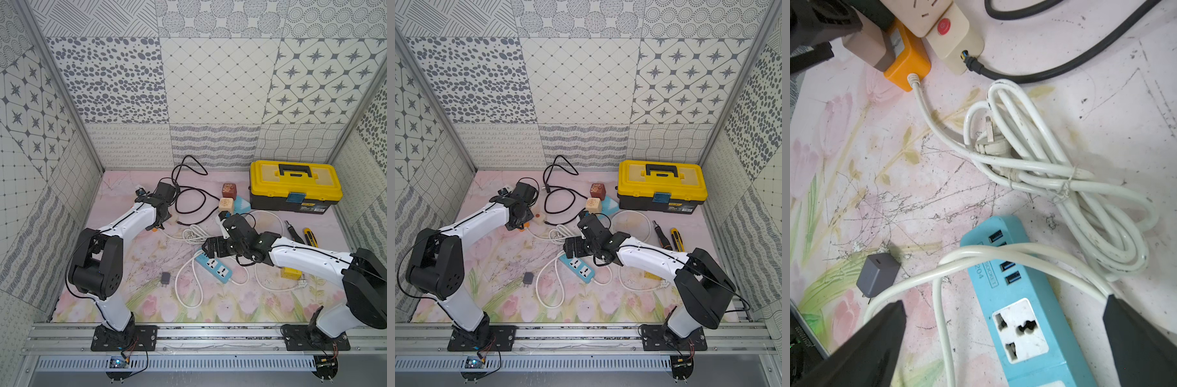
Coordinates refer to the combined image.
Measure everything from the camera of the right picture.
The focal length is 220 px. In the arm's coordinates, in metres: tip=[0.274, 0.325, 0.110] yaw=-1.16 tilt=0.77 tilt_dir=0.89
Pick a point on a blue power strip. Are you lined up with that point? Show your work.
Blue power strip: at (1020, 330)
Spot straight below the gripper: (1044, 280)
Error right in the picture ≈ -0.017 m
Error up in the picture ≈ -0.032 m
Picture right, in the arm's axes = (cos(yaw), sin(yaw)) = (cos(-1.16), sin(-1.16)) = (0.399, -0.917)
Picture up, in the arm's axes = (-sin(yaw), cos(yaw)) = (0.917, 0.399)
Move = error right * picture right + error up * picture up = -0.017 * (0.399, -0.917) + (-0.032) * (0.917, 0.399) = (-0.036, 0.003) m
New position = tip + move = (0.274, 0.325) + (-0.036, 0.003) = (0.238, 0.328) m
Distance to move = sqrt((-0.036)^2 + 0.003^2) = 0.036 m
Lined up (within 0.02 m)? 0.036 >= 0.02, so no
